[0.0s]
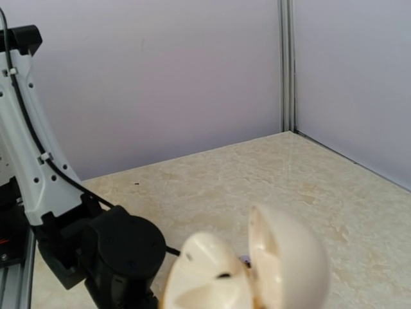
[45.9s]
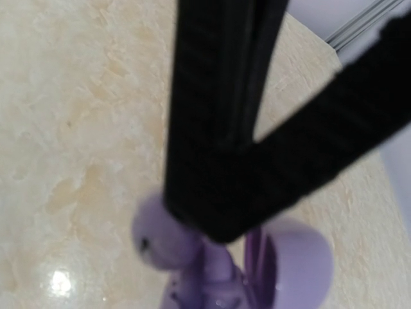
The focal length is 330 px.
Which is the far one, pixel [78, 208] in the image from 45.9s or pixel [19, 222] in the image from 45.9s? pixel [78, 208] in the image from 45.9s
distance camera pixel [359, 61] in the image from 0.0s approximately 69.2 cm
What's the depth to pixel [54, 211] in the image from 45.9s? approximately 19.6 cm
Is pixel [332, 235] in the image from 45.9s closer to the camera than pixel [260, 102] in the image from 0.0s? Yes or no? yes
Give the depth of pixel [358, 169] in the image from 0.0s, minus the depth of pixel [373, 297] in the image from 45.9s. 33.1 cm
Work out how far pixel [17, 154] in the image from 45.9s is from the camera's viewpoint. approximately 19.6 cm
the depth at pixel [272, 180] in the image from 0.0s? approximately 69.8 cm
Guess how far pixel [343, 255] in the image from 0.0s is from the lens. approximately 46.3 cm
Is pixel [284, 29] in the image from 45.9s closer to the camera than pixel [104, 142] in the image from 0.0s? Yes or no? yes
